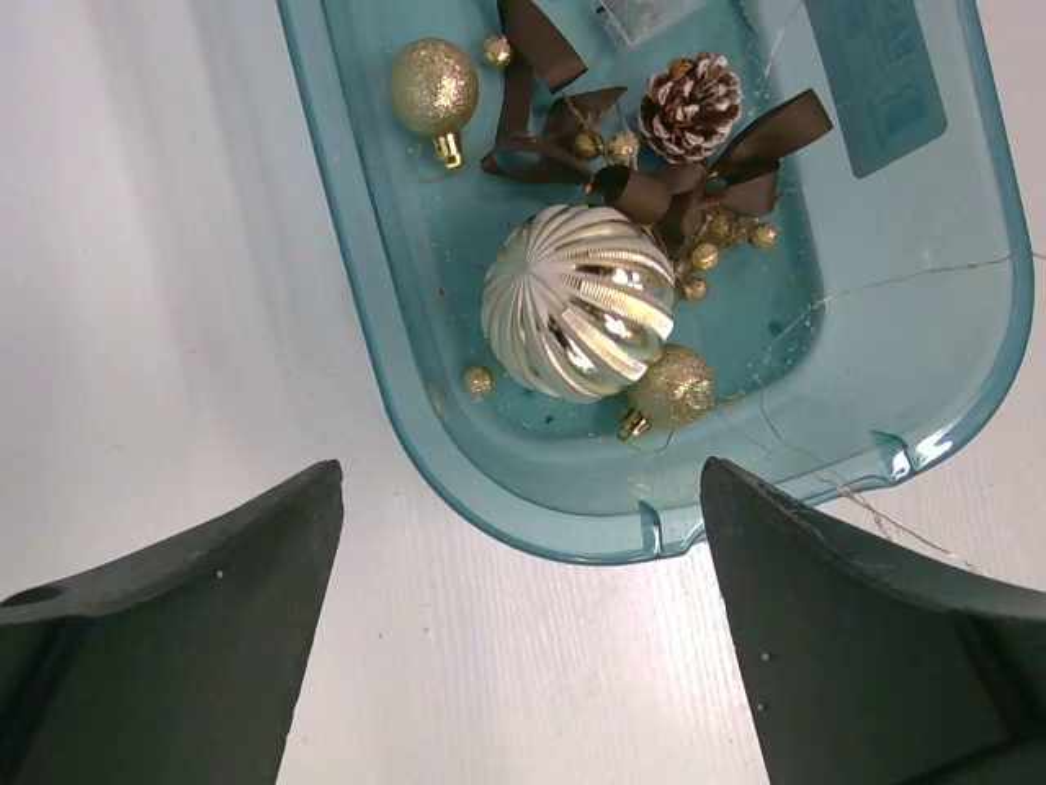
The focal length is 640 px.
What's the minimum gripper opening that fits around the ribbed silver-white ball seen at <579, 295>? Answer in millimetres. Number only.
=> 71
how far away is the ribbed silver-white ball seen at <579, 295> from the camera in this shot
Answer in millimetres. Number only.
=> 226
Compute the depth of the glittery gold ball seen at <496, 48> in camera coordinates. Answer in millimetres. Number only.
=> 281
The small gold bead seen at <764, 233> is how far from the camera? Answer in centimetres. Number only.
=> 29.2
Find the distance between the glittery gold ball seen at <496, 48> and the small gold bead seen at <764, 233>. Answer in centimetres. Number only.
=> 14.6
